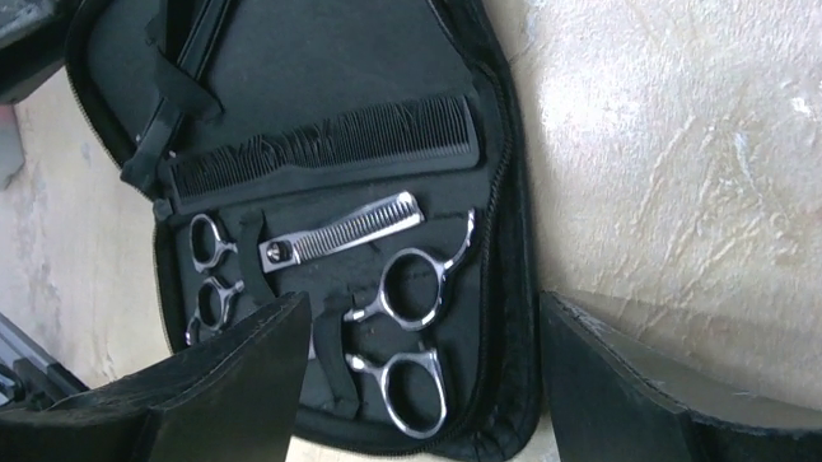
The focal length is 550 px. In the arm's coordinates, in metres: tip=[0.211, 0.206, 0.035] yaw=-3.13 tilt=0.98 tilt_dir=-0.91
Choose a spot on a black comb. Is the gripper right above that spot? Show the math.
Black comb: at (323, 147)
Where the gripper would land: (458, 297)
Gap right in the picture ≈ -0.056 m
Gap up in the picture ≈ 0.044 m
Picture right, in the arm's axes = (cos(yaw), sin(yaw)) = (cos(-3.13), sin(-3.13)) = (-1.000, -0.012)
Picture up, in the arm's axes = (-sin(yaw), cos(yaw)) = (0.012, -1.000)
Move = gap right · picture right + gap up · picture up = -0.056 · (-1.000, -0.012) + 0.044 · (0.012, -1.000) = (0.057, -0.043) m
New position = tip + move = (0.211, 0.206) + (0.057, -0.043) = (0.268, 0.163) m
Length of the move = √(0.057² + (-0.043)²) = 0.071 m
Lined up (within 0.02 m)? 0.071 ≥ 0.02, so no
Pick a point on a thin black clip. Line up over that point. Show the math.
Thin black clip: at (183, 51)
Where the gripper would land: (458, 297)
Gap right in the picture ≈ -0.123 m
Gap up in the picture ≈ 0.082 m
Picture right, in the arm's axes = (cos(yaw), sin(yaw)) = (cos(-3.13), sin(-3.13)) = (-1.000, -0.012)
Picture up, in the arm's axes = (-sin(yaw), cos(yaw)) = (0.012, -1.000)
Move = gap right · picture right + gap up · picture up = -0.123 · (-1.000, -0.012) + 0.082 · (0.012, -1.000) = (0.124, -0.081) m
New position = tip + move = (0.211, 0.206) + (0.124, -0.081) = (0.335, 0.125) m
Length of the move = √(0.124² + (-0.081)²) = 0.148 m
Already lined up (within 0.02 m)? 0.148 ≥ 0.02, so no
